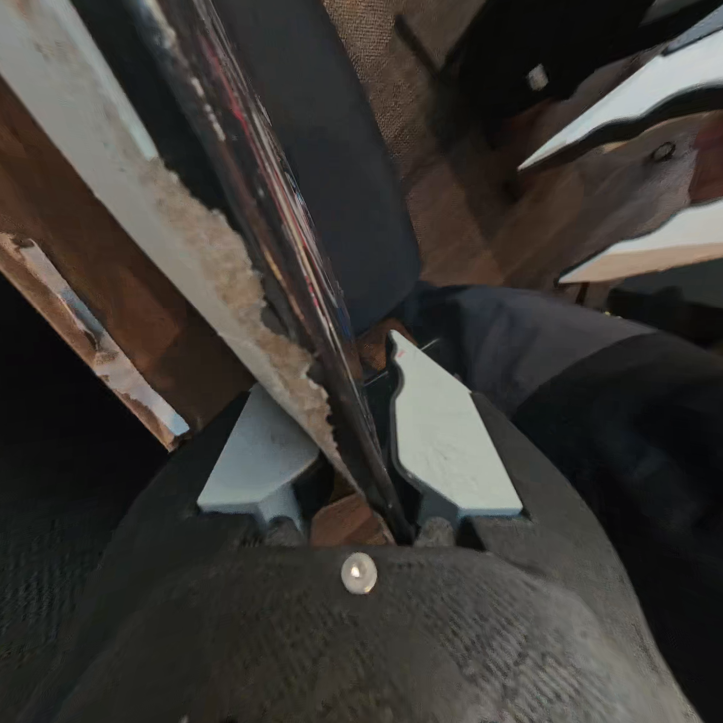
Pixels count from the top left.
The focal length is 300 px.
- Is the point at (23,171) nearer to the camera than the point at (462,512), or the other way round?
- The point at (462,512), by the look of it.
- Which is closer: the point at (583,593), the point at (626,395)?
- Going with the point at (583,593).
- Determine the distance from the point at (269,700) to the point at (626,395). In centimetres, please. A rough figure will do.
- approx 32 centimetres
